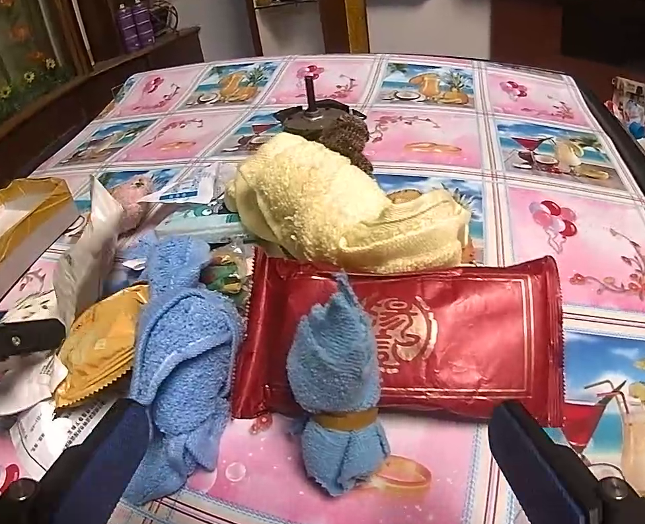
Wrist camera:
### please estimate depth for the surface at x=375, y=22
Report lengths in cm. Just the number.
141.1

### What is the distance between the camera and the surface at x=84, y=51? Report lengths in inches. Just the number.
47.7

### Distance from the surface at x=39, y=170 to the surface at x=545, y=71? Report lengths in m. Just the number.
0.792

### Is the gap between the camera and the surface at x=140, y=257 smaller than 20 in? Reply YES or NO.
YES.

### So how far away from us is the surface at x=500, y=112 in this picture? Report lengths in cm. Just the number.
43.1

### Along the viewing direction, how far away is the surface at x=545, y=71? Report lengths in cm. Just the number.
51.8

